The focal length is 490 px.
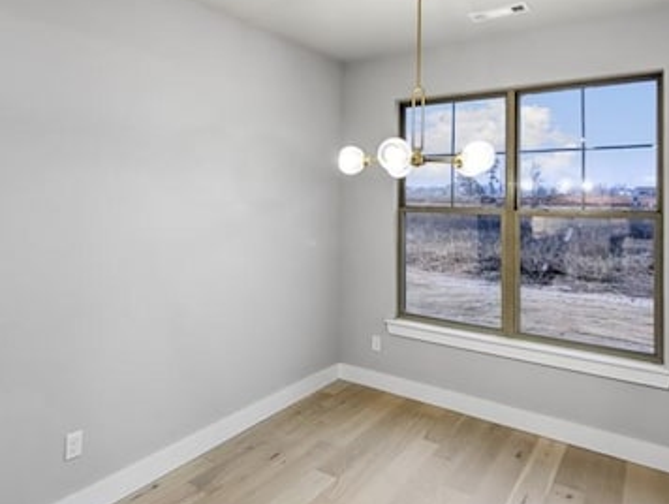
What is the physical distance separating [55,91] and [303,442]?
248 centimetres

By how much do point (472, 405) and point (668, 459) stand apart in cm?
117

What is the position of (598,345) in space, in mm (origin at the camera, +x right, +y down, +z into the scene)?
(1711, 590, 3268)

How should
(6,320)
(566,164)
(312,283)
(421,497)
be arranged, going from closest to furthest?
(6,320)
(421,497)
(566,164)
(312,283)

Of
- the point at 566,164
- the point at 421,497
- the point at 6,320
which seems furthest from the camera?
the point at 566,164

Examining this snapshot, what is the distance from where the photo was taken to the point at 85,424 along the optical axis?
2.49 meters

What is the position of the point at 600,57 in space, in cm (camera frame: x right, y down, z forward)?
(167, -123, 302)

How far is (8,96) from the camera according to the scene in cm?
206

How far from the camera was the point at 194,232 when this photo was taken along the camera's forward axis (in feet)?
9.69

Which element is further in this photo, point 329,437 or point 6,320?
point 329,437

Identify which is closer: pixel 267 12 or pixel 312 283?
pixel 267 12

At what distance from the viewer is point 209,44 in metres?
2.93

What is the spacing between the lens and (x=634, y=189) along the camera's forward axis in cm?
308

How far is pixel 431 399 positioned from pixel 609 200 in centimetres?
191

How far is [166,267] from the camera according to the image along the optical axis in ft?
9.20

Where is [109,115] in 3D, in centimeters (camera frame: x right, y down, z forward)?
(-115, -70, 245)

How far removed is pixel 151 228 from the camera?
2702mm

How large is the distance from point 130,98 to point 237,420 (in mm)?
2125

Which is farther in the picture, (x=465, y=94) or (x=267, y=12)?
(x=465, y=94)

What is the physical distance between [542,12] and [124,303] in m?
2.96

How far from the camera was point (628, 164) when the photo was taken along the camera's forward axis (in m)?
3.09

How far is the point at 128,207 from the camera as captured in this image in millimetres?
2583

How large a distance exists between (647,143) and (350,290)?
2392 mm
